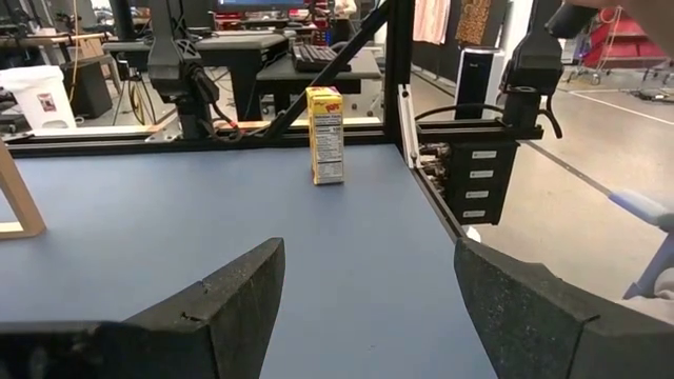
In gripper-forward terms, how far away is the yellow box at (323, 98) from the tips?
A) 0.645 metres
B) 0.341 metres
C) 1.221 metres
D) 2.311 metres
B
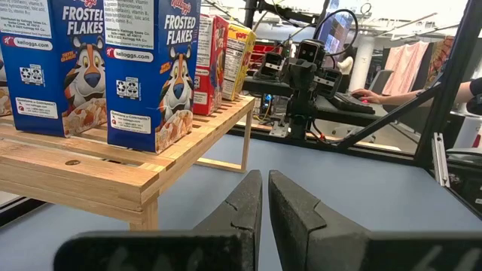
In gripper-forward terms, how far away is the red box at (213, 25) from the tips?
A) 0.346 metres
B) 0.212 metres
B
